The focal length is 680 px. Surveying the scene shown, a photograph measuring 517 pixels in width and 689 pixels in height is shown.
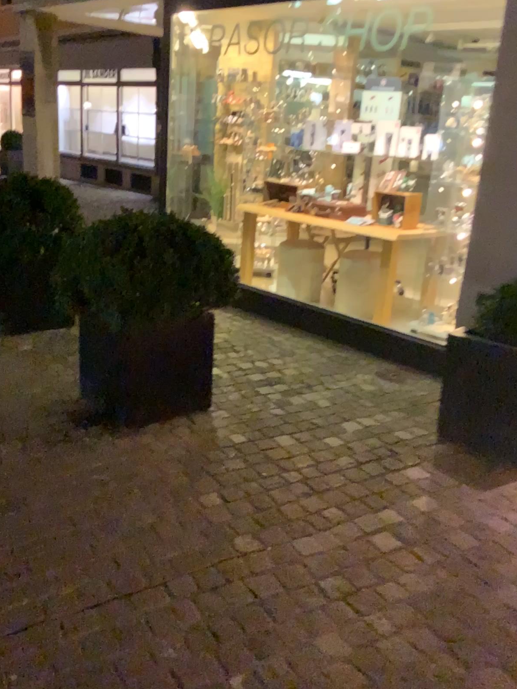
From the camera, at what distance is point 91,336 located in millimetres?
3100

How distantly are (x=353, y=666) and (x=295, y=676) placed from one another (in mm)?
165

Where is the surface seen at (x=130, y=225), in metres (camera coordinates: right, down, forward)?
(-0.58, -0.54, 3.08)

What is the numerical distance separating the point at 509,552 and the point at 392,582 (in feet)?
1.57

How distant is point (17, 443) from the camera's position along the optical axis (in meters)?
3.04

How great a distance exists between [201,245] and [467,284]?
5.08 ft

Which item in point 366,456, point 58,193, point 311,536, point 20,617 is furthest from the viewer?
point 58,193

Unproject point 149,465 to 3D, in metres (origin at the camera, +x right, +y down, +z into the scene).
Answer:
(-0.46, 0.51, 2.92)

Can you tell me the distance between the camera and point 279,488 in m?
2.79

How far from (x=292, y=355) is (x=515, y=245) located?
1.53 metres

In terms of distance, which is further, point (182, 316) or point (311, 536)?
point (182, 316)

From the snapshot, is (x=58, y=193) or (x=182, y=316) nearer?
(x=182, y=316)

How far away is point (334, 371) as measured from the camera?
13.6ft

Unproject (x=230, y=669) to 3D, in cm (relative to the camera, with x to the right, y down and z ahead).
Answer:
(-7, 86, 184)

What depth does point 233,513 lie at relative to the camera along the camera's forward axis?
259 cm

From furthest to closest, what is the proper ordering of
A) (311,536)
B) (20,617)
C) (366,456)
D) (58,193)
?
(58,193) > (366,456) > (311,536) > (20,617)

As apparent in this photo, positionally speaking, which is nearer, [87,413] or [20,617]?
[20,617]

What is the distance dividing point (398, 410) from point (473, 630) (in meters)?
1.65

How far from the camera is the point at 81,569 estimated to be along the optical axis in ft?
7.26

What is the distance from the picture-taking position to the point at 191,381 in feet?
11.2

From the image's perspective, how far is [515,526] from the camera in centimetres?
257

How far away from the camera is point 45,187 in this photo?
4390 millimetres

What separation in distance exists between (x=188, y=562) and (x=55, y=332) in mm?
2712
